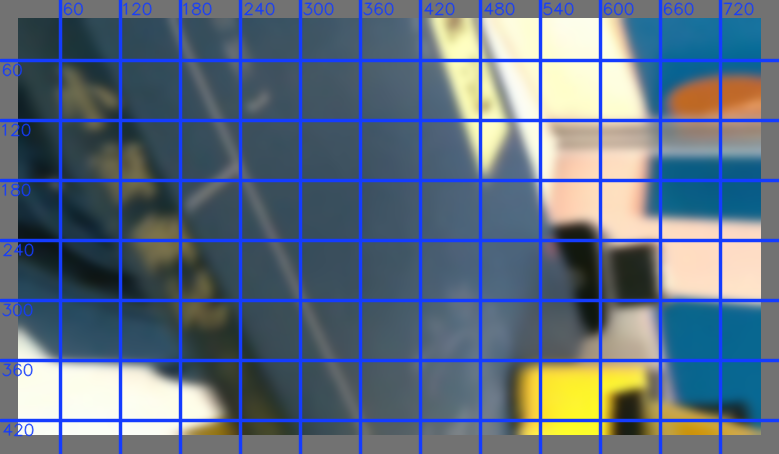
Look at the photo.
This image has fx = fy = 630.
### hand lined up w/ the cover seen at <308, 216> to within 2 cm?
no

